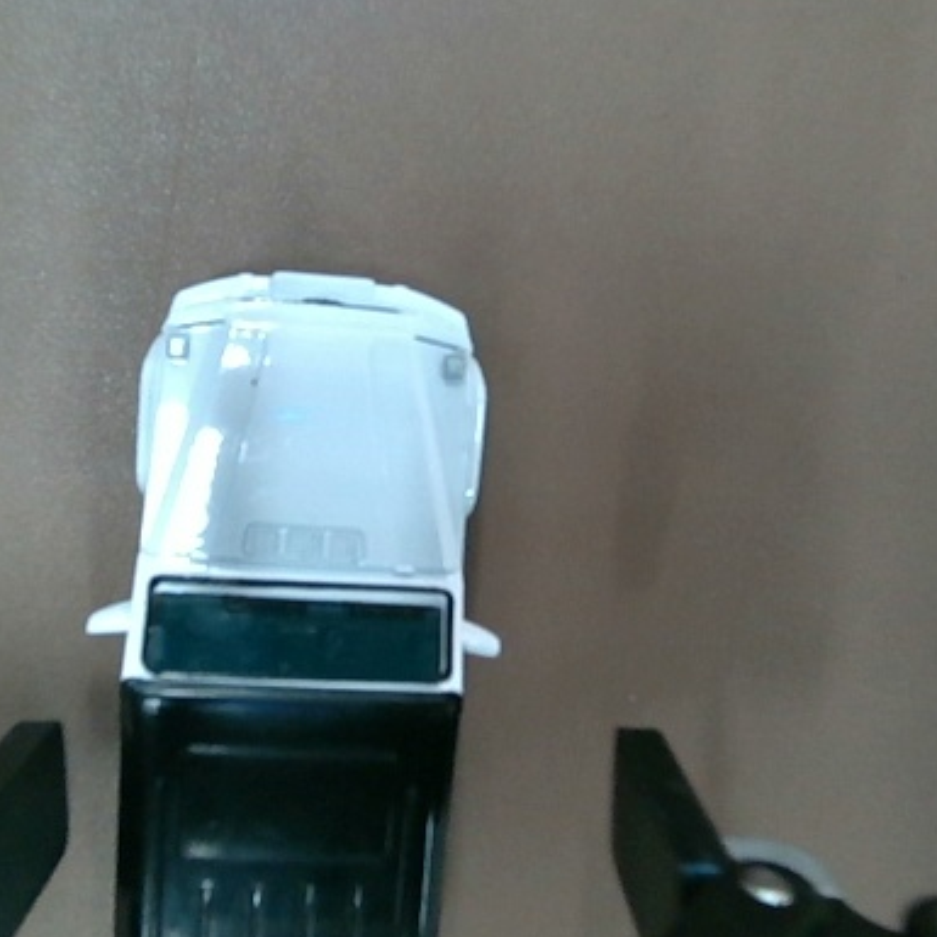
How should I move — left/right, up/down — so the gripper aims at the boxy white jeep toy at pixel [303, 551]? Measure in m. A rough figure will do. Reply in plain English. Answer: I'd say 0.00 m to the left and 0.04 m up.
